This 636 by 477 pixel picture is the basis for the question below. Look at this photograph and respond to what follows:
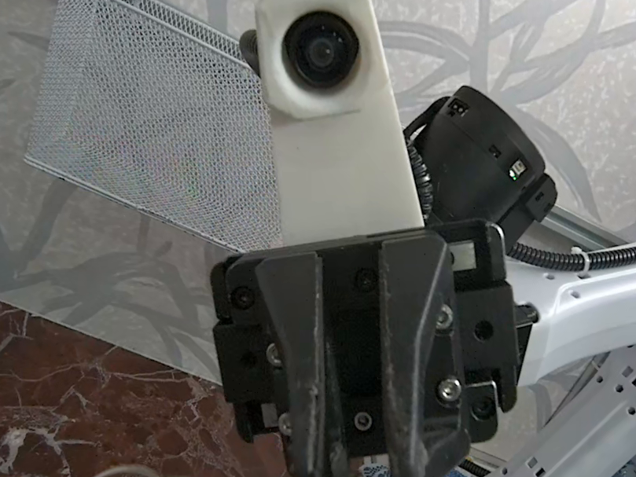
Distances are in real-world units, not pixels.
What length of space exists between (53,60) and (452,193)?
0.445m

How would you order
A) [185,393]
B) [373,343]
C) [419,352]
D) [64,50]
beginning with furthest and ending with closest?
[185,393], [64,50], [373,343], [419,352]

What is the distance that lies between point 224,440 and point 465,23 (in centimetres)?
53.0

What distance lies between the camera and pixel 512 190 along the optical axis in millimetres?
240

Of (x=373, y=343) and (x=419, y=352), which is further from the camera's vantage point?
(x=373, y=343)

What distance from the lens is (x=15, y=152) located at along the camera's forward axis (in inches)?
26.26

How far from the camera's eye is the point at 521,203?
0.819ft

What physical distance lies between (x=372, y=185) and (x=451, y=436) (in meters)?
0.076

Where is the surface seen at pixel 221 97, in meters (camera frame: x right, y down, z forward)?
(-0.108, -0.148, 0.612)

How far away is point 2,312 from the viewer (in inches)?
25.28

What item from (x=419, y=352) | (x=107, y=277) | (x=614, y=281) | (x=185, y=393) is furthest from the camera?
(x=107, y=277)

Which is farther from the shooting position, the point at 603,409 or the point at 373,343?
the point at 603,409

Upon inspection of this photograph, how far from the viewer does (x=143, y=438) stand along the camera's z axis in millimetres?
570

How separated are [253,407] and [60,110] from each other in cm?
46.8

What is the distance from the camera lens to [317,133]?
16.9cm

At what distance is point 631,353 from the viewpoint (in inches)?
16.16

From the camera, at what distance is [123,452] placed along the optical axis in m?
0.544

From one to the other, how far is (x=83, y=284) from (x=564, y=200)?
64.3cm

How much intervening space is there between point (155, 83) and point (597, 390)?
1.731ft

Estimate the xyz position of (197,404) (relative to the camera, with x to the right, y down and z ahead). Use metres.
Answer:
(-0.145, 0.189, 0.647)

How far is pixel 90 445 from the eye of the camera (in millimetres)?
536

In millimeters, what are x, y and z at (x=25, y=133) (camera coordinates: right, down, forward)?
(-349, -116, 662)

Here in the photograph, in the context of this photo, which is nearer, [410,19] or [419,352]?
[419,352]
